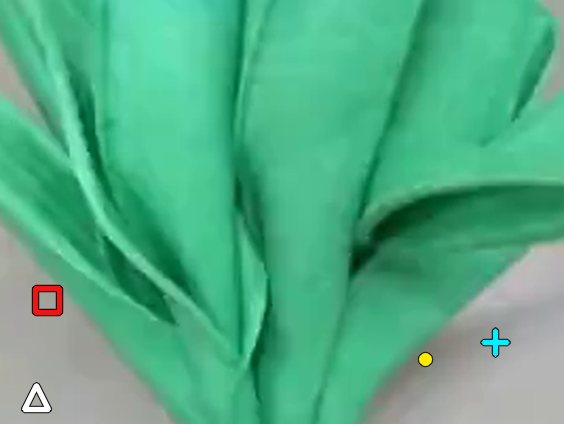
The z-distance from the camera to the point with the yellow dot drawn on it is 275 millimeters.
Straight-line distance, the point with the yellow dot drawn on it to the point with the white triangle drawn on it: 132 millimeters.
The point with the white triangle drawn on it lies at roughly 274 millimeters from the camera.
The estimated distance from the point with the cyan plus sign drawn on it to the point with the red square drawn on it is 155 millimeters.
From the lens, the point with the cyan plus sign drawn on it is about 277 millimeters away.
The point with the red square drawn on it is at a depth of 284 millimeters.
